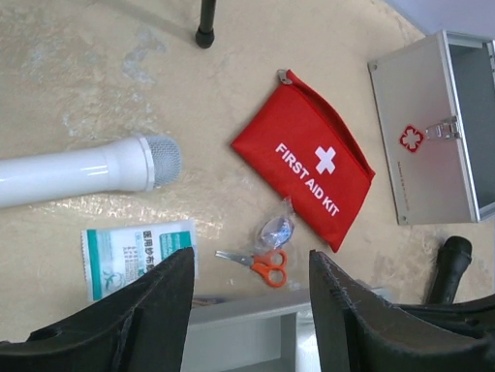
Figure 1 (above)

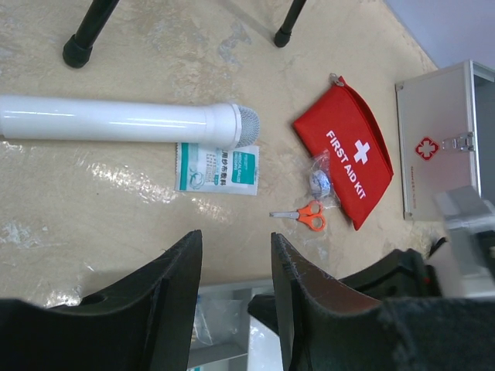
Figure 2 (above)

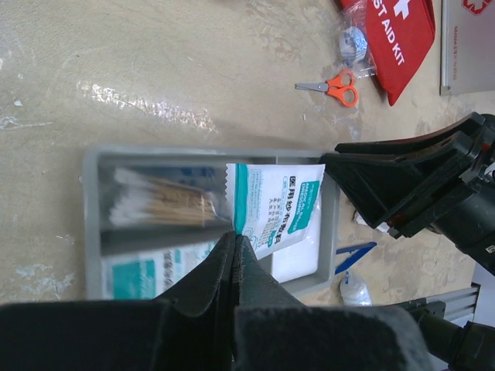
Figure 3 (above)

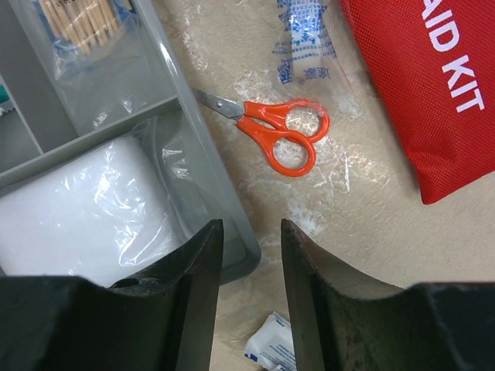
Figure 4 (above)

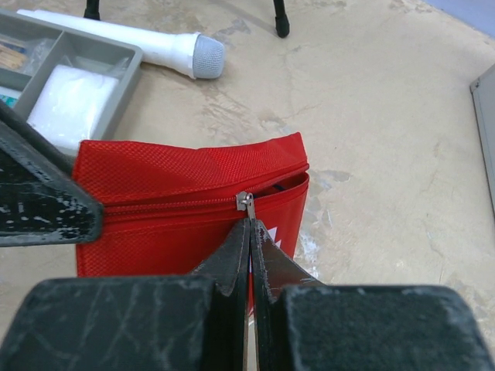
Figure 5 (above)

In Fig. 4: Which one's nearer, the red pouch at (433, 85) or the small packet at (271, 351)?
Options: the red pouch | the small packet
the red pouch
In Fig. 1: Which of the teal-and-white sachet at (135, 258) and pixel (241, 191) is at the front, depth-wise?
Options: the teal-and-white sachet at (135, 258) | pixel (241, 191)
the teal-and-white sachet at (135, 258)
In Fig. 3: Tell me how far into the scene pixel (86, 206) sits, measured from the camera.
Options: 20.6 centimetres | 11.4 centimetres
20.6 centimetres
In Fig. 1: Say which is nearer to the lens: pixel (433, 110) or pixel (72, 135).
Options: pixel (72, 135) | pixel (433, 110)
pixel (72, 135)
